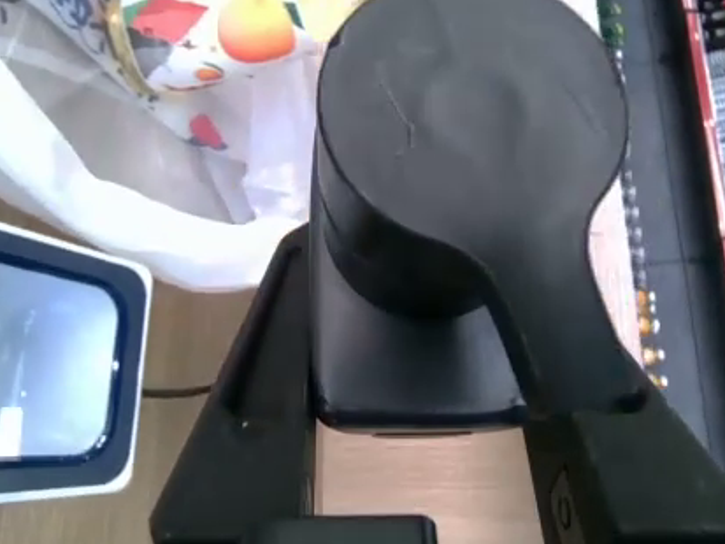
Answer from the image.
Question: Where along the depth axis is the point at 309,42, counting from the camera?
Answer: 34.3 cm

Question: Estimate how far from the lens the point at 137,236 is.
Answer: 29.6 cm

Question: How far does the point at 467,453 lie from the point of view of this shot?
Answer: 36.9 cm

